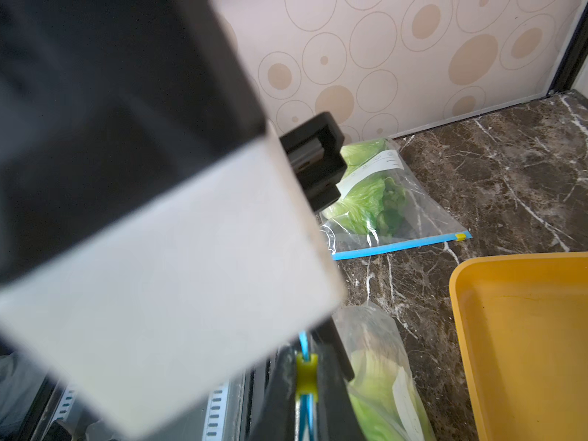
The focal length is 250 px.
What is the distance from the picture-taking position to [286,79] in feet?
1.973

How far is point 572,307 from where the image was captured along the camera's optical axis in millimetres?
337

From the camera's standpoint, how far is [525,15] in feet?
1.616

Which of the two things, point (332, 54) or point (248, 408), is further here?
point (332, 54)

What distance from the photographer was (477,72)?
58.0 cm

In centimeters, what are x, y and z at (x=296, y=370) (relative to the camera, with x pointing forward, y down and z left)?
(8.3, 4.7, -0.1)

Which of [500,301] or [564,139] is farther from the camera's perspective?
[564,139]

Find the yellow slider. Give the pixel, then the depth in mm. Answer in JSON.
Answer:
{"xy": [306, 372], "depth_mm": 83}

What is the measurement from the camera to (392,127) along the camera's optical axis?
69.7cm

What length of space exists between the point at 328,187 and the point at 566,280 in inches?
17.99

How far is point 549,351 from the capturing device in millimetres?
323

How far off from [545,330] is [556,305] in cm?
4.2

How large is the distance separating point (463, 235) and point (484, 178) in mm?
201

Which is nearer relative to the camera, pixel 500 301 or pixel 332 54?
pixel 500 301

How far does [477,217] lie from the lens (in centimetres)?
45.8

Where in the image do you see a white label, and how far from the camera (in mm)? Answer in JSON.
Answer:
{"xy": [368, 169], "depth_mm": 461}

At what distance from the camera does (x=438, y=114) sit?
661 millimetres

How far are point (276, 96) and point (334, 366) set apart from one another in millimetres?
655

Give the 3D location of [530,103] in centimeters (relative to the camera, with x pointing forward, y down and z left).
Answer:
(55.8, -26.1, -56.7)
